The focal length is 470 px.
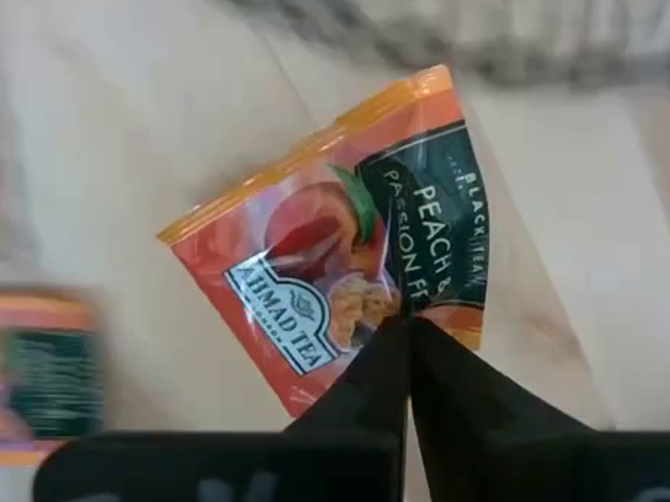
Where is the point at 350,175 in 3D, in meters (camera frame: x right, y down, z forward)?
(0.003, -0.016, 0.103)

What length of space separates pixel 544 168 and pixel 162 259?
5.03 inches

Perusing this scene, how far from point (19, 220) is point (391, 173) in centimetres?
11.9

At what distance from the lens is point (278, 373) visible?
0.402 ft

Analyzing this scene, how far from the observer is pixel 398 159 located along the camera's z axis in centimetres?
10.0

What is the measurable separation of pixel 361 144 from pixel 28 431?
0.16m

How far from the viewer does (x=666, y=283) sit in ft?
0.54

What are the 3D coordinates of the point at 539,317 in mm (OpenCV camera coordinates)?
(74, 24, 167)

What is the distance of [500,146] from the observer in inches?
5.85

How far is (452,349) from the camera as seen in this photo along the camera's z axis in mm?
85

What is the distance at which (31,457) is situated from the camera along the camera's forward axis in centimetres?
17.2

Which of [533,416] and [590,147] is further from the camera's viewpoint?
[590,147]

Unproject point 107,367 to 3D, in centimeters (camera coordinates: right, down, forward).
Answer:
(-7.8, 4.0, 16.5)

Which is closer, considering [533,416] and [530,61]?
[533,416]

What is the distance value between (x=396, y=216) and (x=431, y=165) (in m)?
0.01

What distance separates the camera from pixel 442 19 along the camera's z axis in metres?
0.13

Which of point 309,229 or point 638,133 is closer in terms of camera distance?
point 309,229

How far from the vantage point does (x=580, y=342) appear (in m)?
0.17

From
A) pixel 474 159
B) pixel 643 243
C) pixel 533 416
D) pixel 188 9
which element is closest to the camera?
pixel 533 416

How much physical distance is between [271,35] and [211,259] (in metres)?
0.07

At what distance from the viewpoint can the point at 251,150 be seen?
147 millimetres

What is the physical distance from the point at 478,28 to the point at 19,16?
0.13 meters

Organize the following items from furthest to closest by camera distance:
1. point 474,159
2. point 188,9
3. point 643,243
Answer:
point 643,243 → point 188,9 → point 474,159
